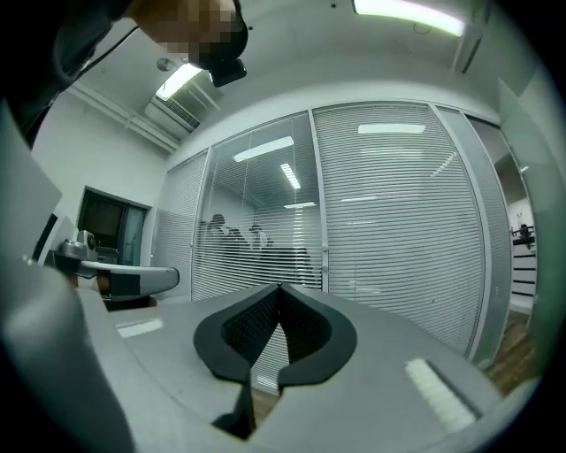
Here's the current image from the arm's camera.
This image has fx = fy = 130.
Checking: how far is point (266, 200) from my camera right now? roughly 37.0 inches
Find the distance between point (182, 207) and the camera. roughly 51.3 inches
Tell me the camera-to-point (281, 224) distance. roughly 34.0 inches
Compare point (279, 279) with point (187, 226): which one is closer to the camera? point (279, 279)
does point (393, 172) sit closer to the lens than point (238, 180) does yes
